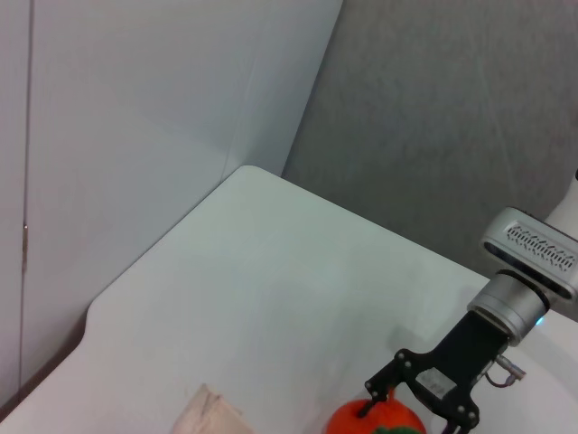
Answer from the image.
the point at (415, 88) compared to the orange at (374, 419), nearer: the orange at (374, 419)
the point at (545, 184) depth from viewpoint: 98.4 cm
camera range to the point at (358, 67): 101.1 cm
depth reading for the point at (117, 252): 56.4 cm
